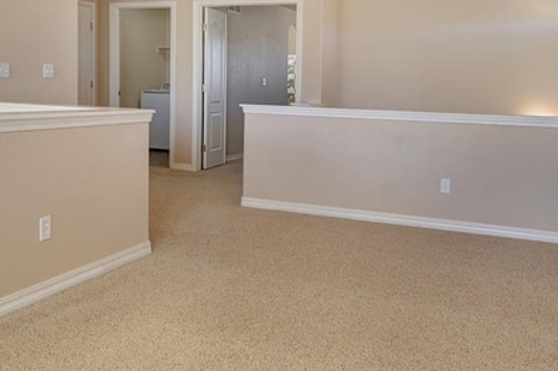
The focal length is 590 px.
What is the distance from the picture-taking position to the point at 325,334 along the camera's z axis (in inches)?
106

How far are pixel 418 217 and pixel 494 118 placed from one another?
0.97 metres

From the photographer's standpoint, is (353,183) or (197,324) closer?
(197,324)

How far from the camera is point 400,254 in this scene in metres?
4.07

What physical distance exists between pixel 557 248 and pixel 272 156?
7.78 ft

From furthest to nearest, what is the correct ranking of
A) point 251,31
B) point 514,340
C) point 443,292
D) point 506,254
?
point 251,31 > point 506,254 > point 443,292 > point 514,340

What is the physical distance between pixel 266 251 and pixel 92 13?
4.69 m

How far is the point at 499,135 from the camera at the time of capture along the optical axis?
15.1 ft

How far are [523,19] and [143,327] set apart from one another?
545 cm

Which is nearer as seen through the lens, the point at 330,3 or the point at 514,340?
the point at 514,340

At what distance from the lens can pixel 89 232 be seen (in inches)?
130

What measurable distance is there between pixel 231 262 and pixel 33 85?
95.8 inches

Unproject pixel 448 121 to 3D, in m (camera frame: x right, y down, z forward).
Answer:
(1.33, -0.51, 4.75)

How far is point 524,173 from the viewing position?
4.56 metres

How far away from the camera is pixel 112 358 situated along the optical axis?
2.35 m

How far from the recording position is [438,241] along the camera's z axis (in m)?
4.44

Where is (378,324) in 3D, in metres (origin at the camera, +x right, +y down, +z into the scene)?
(0.46, 0.65, 2.83)

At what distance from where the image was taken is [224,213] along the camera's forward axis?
5.12 meters

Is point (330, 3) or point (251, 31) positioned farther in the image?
point (251, 31)

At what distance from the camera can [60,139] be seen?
304 centimetres

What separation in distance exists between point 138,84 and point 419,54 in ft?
15.1

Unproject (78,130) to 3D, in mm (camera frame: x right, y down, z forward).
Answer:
(-1092, -297, 3160)

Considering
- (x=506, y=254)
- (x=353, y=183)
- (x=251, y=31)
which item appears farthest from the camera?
(x=251, y=31)
